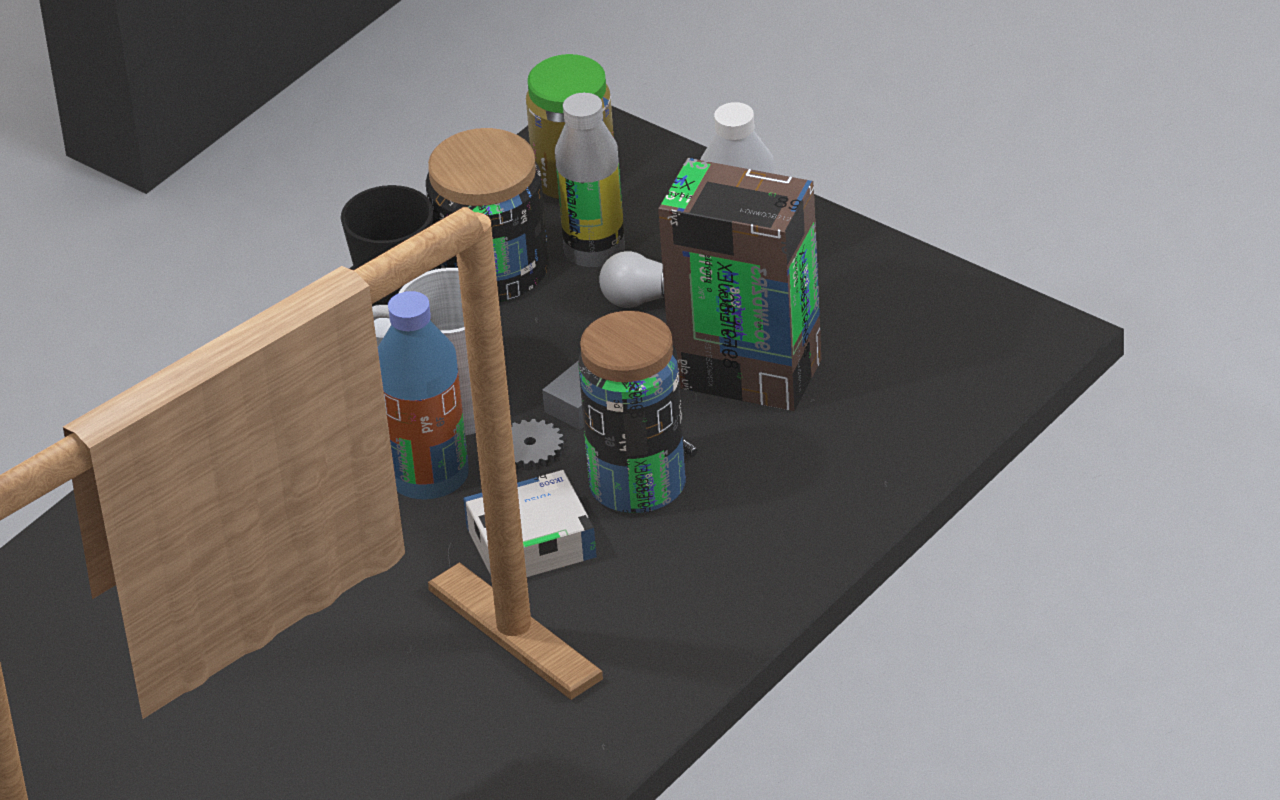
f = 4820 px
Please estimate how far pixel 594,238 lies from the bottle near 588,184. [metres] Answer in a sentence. Pixel 594,238 and the bottle near 588,184 are 0.05 meters apart.
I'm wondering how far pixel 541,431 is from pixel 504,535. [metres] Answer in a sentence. The distance from pixel 504,535 to pixel 541,431 is 0.25 meters.
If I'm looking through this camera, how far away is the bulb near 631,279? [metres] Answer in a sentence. Looking through the camera, the bulb near 631,279 is about 3.72 meters away.
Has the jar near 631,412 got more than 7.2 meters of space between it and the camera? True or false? False.
